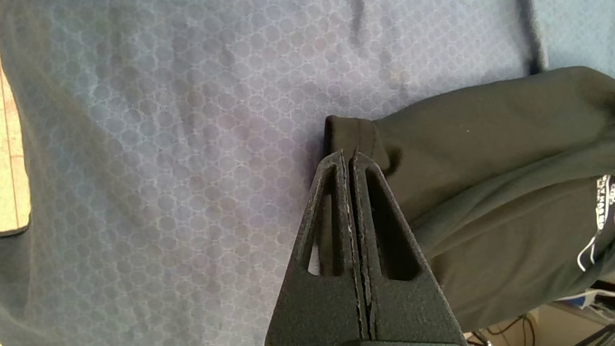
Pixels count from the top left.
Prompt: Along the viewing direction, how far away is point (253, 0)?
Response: 15.7 cm

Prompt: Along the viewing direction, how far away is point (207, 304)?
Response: 17.3 cm

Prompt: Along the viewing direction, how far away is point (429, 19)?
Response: 20.7 cm

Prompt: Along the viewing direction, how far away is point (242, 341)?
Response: 18.8 cm

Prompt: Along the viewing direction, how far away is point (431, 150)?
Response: 20.5 cm

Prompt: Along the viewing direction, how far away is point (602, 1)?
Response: 32.4 cm

